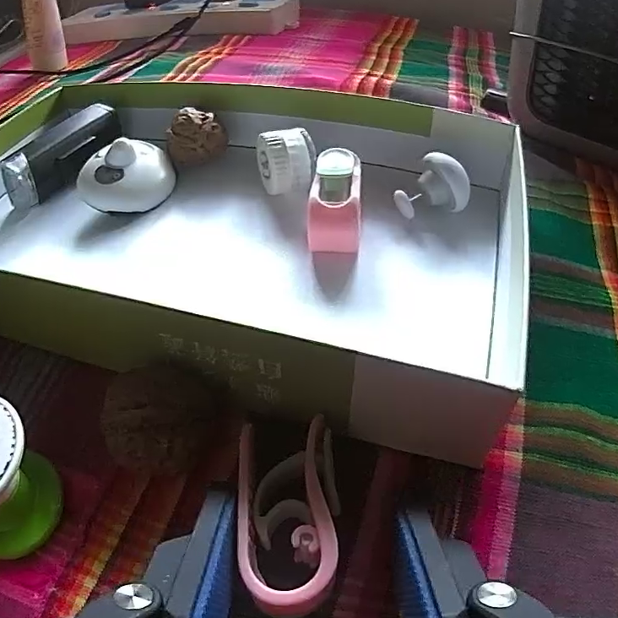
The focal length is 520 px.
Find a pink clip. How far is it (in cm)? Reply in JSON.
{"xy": [313, 538], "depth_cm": 10.9}
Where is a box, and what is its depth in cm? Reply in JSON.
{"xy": [403, 339], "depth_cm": 16.0}
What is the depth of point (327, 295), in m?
0.173
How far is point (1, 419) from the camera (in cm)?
10.8
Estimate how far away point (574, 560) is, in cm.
11.6
